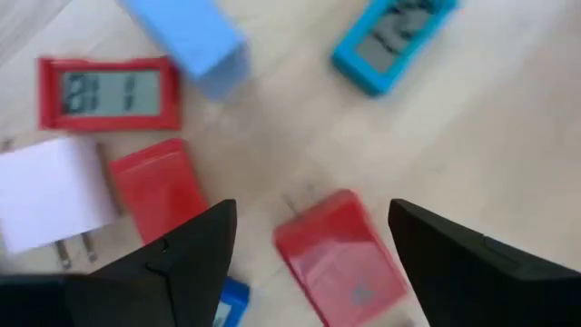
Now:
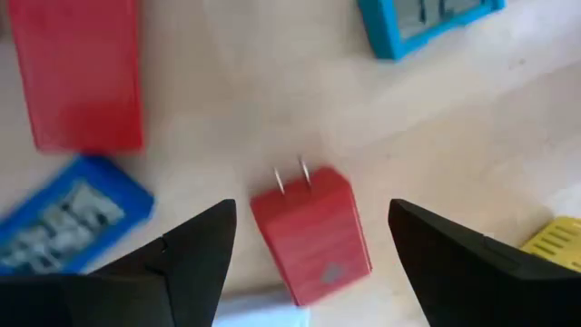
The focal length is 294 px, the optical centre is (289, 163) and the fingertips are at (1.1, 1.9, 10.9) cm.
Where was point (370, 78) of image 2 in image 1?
[371, 115]
